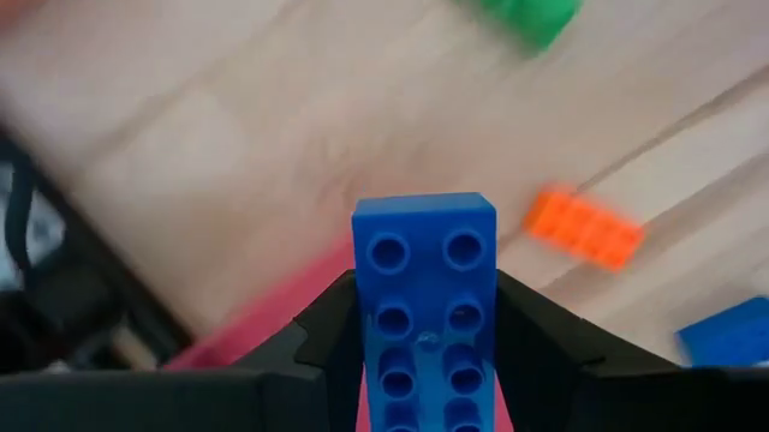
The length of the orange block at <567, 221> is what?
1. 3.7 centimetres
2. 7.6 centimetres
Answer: 2.
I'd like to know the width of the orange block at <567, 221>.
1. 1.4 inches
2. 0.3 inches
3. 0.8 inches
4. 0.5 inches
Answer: 1.
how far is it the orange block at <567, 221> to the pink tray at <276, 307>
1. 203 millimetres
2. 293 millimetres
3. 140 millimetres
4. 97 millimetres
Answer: 1.
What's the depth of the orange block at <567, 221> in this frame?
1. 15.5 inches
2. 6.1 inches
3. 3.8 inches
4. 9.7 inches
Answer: 4.
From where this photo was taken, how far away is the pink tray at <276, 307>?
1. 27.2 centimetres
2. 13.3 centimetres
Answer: 1.
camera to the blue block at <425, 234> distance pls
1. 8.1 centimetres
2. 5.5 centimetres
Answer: 1.
